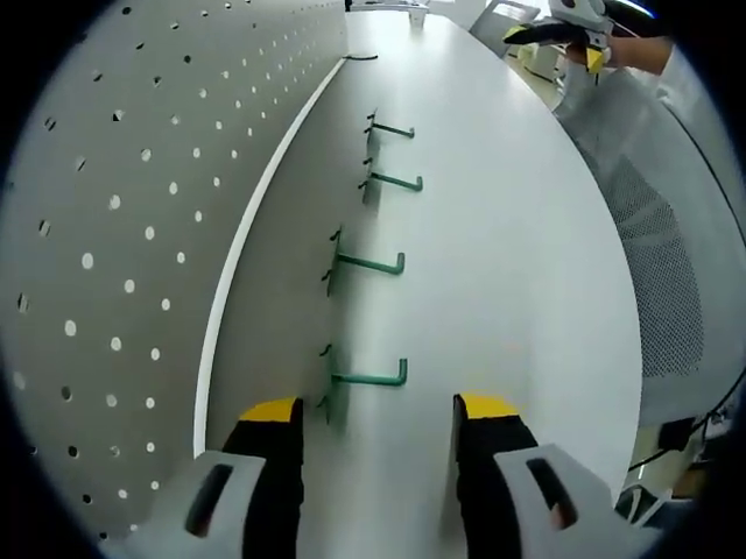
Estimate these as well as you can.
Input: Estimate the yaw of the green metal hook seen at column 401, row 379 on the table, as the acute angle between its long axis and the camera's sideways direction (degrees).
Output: 1°
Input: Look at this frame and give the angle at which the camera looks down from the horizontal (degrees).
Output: 68°
